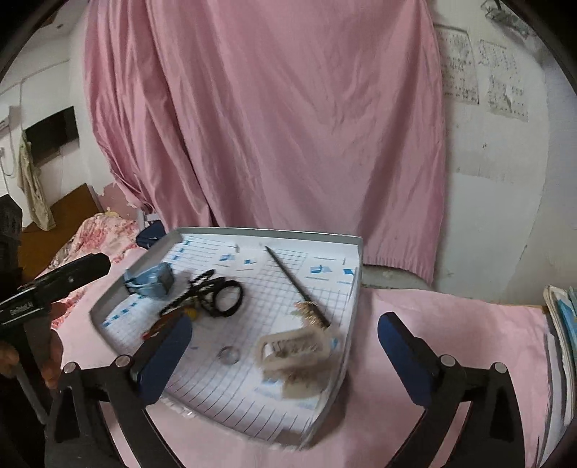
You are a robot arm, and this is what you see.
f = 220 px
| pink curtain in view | 1. |
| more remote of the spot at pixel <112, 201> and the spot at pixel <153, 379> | The spot at pixel <112, 201>. |
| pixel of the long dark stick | <294, 281> |
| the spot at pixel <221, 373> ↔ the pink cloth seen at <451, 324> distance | 0.236 m. |
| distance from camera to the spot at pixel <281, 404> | 0.154 m. |
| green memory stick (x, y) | Not visible. |
